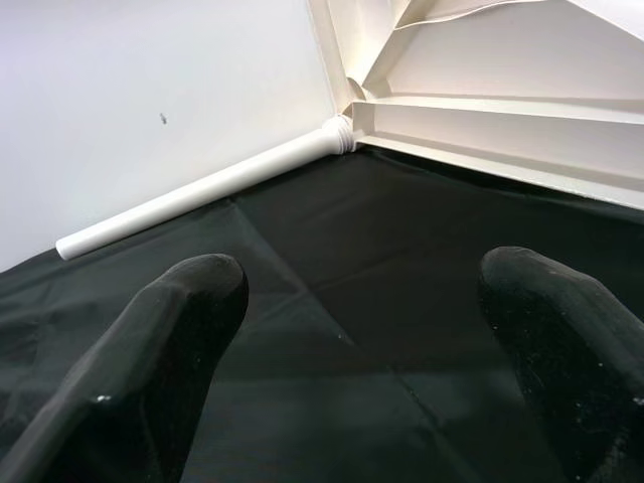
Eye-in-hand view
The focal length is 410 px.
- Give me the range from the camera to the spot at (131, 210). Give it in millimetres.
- 558 millimetres
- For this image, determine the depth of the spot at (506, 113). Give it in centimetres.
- 34.4 centimetres
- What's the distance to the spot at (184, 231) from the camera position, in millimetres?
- 528 millimetres
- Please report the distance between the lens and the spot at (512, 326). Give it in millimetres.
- 84 millimetres
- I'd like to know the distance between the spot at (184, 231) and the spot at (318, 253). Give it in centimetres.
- 23.3 centimetres
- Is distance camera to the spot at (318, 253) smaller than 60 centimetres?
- Yes
